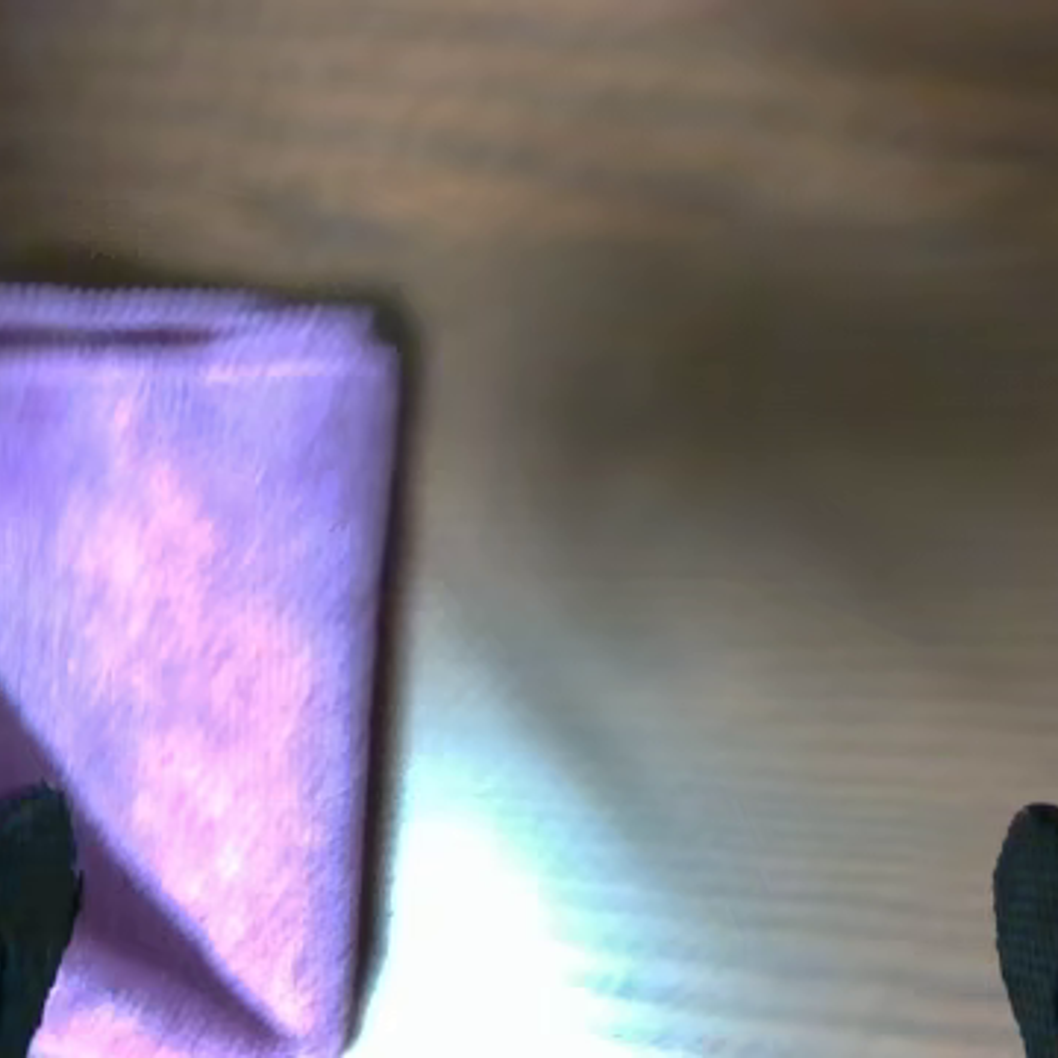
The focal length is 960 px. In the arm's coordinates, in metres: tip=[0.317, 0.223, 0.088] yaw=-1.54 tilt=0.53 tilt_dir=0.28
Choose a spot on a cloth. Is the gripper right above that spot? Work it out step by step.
Cloth: at (42, 648)
Spot straight below the gripper: (601, 737)
Error right in the image ≈ -0.110 m
Error up in the image ≈ 0.017 m
Image right, in the arm's axes = (cos(yaw), sin(yaw)) = (cos(-1.54), sin(-1.54)) = (0.031, -1.000)
Image up, in the arm's axes = (-sin(yaw), cos(yaw)) = (1.000, 0.031)
Move = error right × image right + error up × image up = -0.110 × (0.031, -1.000) + 0.017 × (1.000, 0.031) = (0.014, 0.111) m
Goal = tip + move = (0.317, 0.223) + (0.014, 0.111) = (0.331, 0.334) m
Distance to move = √(0.014² + 0.111²) = 0.112 m
Lined up (within 0.02 m)? 0.112 ≥ 0.02, so no
